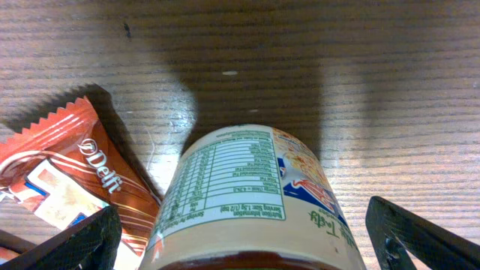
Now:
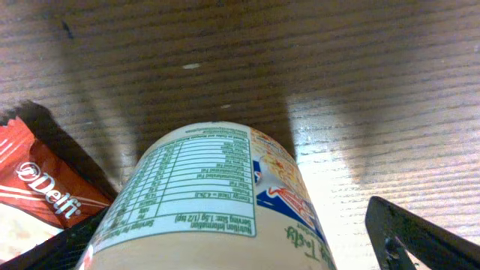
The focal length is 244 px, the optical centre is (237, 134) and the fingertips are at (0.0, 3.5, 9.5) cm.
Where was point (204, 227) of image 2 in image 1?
[244, 214]
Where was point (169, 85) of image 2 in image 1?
[207, 87]
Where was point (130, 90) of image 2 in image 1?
[173, 87]
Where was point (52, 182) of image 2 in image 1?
[104, 159]
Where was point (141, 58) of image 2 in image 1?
[187, 61]
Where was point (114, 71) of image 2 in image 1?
[161, 70]
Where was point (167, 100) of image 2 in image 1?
[204, 100]
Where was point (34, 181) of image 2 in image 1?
[90, 156]
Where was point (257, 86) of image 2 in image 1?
[284, 96]
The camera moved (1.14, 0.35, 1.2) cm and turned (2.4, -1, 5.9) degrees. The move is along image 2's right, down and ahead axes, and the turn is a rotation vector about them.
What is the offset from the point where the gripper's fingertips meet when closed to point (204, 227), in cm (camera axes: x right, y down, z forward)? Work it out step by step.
In image 1: (244, 214)
Lens distortion: small
Corrected for the turn = (244, 214) rotated by (-2.4, 1, -5.9) degrees = (257, 224)
Parallax in x = 257 − 204 = 53 px
Pixels from centre = 257 − 237 = 20 px
Depth = (focal length × move right − pixels from centre × move ahead) / parallax = (244 × 1.14 − 20 × 1.2) / 53 = (278.16 − 24) / 53 = 254.16 / 53 = 4.8 cm
Right of the camera = (x − centre x) × depth / focal length = (204 − 237) × 4.8 / 244 = -0.6 cm
Down from the camera = (y − centre y) × depth / focal length = (227 − 134) × 4.8 / 244 = 1.8 cm
From the fingertips = (right, down, depth) − fingertips = (-0.6, 1.8, 4.8) − (0.0, 3.5, 9.5) = (-0.6, -1.7, -4.7) cm
Would the fingertips close on that exact spot? no
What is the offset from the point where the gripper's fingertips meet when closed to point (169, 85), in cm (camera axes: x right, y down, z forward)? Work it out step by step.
In image 1: (207, 87)
Lens distortion: small
Corrected for the turn = (207, 87) rotated by (-2.4, 1, -5.9) degrees = (207, 101)
Parallax in x = 207 − 169 = 38 px
Pixels from centre = 207 − 237 = -30 px
Depth = (focal length × move right − pixels from centre × move ahead) / parallax = (244 × 1.14 − (-30) × 1.2) / 38 = (278.16 − (-36)) / 38 = 314.16 / 38 = 8.3 cm
Right of the camera = (x − centre x) × depth / focal length = (169 − 237) × 8.3 / 244 = -2.3 cm
Down from the camera = (y − centre y) × depth / focal length = (85 − 134) × 8.3 / 244 = -1.7 cm
From the fingertips = (right, down, depth) − fingertips = (-2.3, -1.7, 8.3) − (0.0, 3.5, 9.5) = (-2.3, -5.2, -1.2) cm
Would the fingertips close on that exact spot? no
